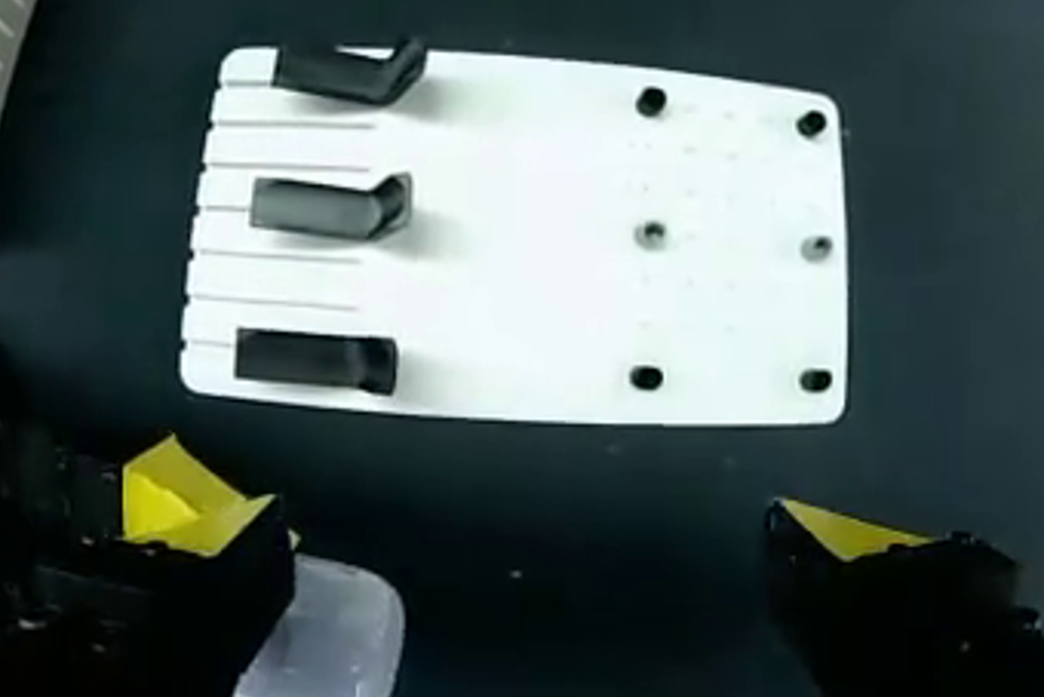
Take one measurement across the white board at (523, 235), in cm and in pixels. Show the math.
True span ≈ 15.7 cm
Edge pixels: (511, 418), (536, 60)
Span in the image = √((536 - 511)² + (418 - 60)²) = 359 px
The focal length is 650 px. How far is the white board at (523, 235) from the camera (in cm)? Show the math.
Depth = focal length · true span / span in the image = 650 · 15.7 / 359 = 28.4 cm
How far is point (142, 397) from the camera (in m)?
0.26
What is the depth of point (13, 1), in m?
0.26
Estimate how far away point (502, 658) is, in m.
0.25
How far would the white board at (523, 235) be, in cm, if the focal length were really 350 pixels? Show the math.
Depth = focal length · true span / span in the image = 350 · 15.7 / 359 = 15.3 cm
